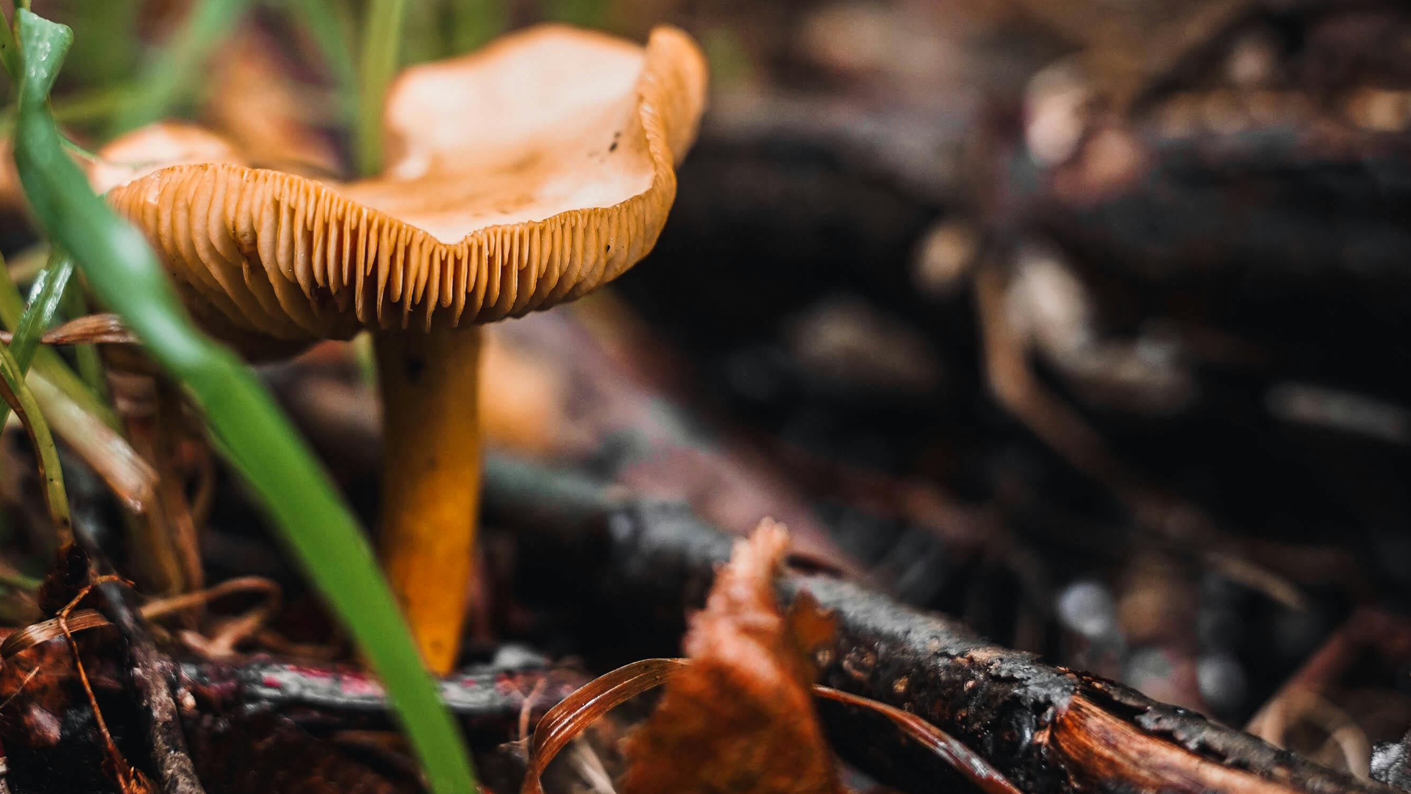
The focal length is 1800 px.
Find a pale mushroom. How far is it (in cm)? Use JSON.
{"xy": [436, 250], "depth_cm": 13.2}
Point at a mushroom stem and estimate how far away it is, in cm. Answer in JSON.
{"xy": [430, 476], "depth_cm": 15.9}
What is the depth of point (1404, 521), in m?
0.187
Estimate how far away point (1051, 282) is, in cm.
20.8
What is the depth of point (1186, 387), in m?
0.197
